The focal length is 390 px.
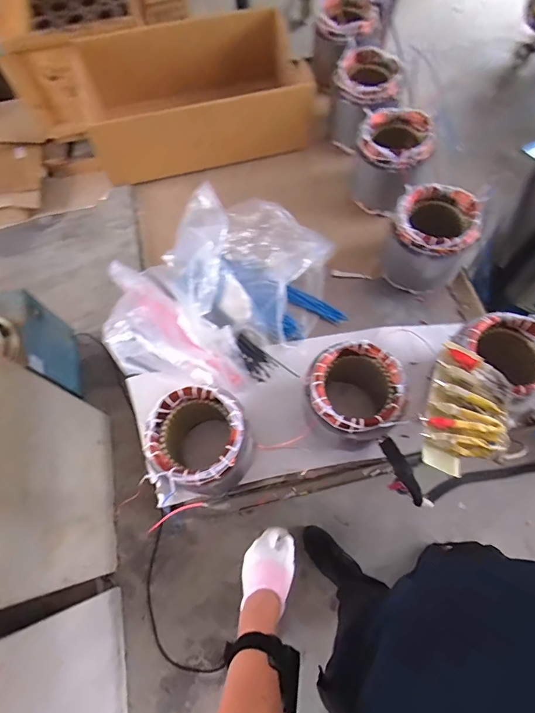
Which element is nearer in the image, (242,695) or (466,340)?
(242,695)

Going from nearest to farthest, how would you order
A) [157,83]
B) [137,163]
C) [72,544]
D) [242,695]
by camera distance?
1. [242,695]
2. [137,163]
3. [72,544]
4. [157,83]

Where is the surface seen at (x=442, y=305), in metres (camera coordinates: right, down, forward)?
(0.370, -0.107, 0.826)

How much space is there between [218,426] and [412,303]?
478 mm

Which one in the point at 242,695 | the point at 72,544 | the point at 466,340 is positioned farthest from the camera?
the point at 72,544

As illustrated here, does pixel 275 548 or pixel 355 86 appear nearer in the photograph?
pixel 275 548

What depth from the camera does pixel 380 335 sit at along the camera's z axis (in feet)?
2.53

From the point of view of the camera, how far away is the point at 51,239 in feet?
7.28

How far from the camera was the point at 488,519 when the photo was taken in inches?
57.37

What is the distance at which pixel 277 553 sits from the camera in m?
0.60

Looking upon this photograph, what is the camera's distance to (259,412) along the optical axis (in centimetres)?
71.3

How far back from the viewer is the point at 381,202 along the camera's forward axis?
874 millimetres

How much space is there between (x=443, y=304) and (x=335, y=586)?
42.02 inches

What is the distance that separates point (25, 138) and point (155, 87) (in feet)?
4.41

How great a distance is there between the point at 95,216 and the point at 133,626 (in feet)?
6.58

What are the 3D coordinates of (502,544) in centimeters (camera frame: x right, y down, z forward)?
(86.8, 69.3, 144.7)

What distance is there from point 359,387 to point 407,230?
29.7 centimetres

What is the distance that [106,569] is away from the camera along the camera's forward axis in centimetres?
133.1

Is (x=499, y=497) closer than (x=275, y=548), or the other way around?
(x=275, y=548)

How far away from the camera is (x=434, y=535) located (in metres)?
1.44

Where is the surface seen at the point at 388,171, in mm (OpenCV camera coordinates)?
(249, -382, 807)

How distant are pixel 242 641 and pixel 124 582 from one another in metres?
1.15

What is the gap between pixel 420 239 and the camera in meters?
0.70
